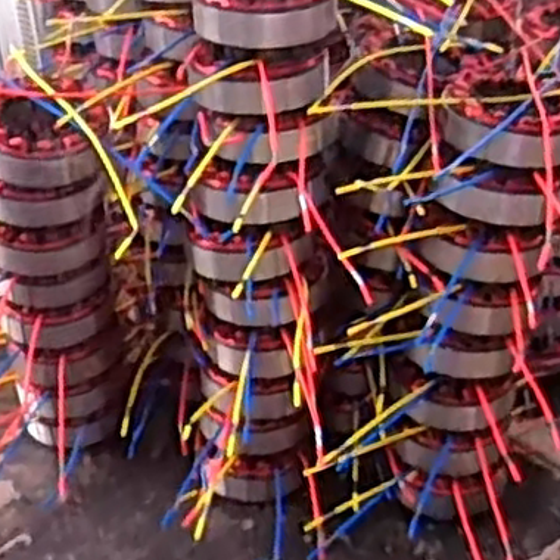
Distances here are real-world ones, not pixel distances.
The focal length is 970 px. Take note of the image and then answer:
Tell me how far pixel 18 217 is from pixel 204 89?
15.6cm

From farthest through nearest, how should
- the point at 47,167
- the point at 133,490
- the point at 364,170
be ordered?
the point at 133,490, the point at 364,170, the point at 47,167

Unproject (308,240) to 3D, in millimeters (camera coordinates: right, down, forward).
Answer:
(19, -26, 644)

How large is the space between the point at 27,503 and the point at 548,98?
47.1 centimetres

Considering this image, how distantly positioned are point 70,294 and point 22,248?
6.1 centimetres

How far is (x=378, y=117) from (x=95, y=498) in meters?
0.357

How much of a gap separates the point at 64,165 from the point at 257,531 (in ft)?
0.975

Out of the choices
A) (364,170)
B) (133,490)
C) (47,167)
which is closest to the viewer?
(47,167)

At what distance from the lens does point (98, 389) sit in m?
0.751

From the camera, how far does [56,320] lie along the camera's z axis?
27.34 inches

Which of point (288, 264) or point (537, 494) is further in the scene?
point (537, 494)

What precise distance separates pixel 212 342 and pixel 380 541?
0.604 feet

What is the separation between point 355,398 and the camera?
758mm

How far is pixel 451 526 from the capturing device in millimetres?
693

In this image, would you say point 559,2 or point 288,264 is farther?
point 559,2

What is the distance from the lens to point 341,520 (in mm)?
684

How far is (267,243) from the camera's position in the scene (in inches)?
24.14

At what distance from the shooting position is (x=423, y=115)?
62.1 cm

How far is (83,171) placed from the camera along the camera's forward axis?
24.24 inches

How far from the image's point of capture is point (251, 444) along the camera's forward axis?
726 mm

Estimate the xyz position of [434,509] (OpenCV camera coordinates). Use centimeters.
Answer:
(11.0, 16.4, 70.9)

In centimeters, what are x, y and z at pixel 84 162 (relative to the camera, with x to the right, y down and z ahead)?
(-12.5, -7.5, 61.5)
